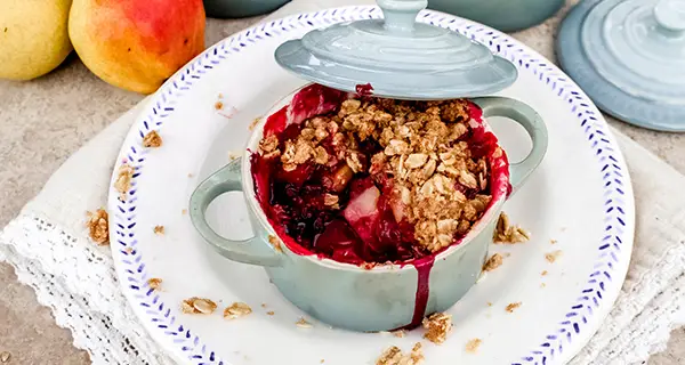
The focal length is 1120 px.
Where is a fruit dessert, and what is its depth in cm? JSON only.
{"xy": [375, 176], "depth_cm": 44.2}
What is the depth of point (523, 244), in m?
0.471
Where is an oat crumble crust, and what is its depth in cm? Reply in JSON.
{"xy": [401, 160], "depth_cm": 43.6}
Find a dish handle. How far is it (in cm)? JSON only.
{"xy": [216, 240], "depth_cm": 41.4}
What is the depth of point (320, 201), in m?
0.442
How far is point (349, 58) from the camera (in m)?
0.415
